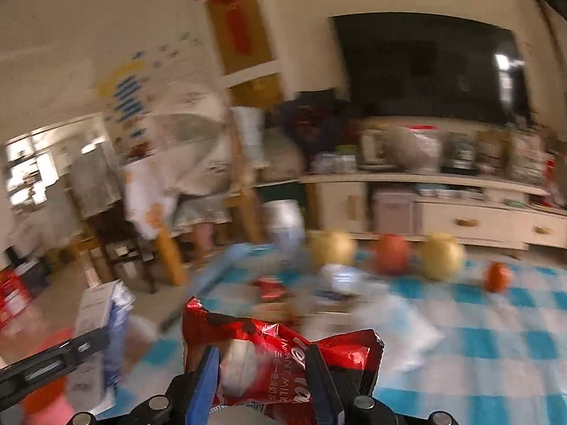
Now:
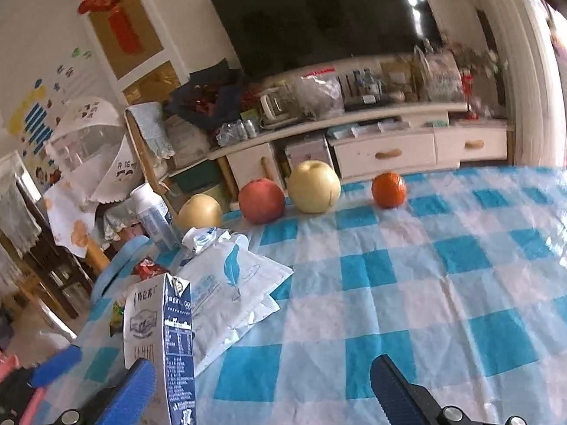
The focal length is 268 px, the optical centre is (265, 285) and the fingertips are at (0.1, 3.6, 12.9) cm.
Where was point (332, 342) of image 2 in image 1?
[455, 396]
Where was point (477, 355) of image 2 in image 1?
[541, 421]
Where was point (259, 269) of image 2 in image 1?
[418, 327]
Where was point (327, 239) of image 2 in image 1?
[448, 308]
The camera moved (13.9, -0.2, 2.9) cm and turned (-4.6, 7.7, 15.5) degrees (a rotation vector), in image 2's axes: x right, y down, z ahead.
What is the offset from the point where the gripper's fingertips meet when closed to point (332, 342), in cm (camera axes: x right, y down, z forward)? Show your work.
Match in image 1: (455, 396)
Lens distortion: too large to triangulate
Depth by eye ≈ 21.6 cm
Right of the camera ≈ 5.6 cm
Down from the camera ≈ 4.8 cm
Offset = (right, down, depth) - fingertips = (5.6, 4.8, 21.6) - (0.1, 3.6, 12.9) = (5.5, 1.2, 8.7) cm
Is that point where the fingertips would close? no
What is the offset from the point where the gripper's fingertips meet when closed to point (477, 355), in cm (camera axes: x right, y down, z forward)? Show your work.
Match in image 1: (541, 421)
Lens distortion: too large to triangulate
Depth by eye ≈ 15.1 cm
Right of the camera ≈ 16.3 cm
Down from the camera ≈ 5.4 cm
Offset = (right, down, depth) - fingertips = (16.3, 5.4, 15.1) - (0.1, 3.6, 12.9) = (16.2, 1.8, 2.2) cm
Is that point where the fingertips would close? no
